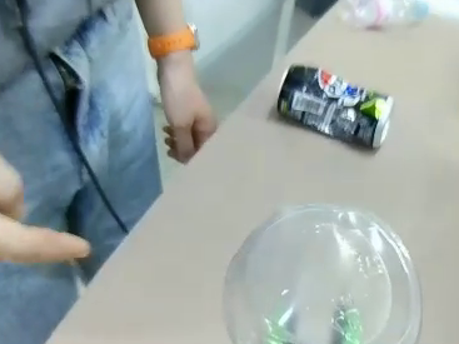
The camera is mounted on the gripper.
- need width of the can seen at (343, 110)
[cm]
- I'd estimate 5.6cm.
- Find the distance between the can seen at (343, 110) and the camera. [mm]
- Its depth is about 426mm.
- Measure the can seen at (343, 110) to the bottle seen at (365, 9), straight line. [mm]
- Straight line: 306mm.
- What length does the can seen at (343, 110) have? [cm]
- I make the can seen at (343, 110) about 11.1cm.
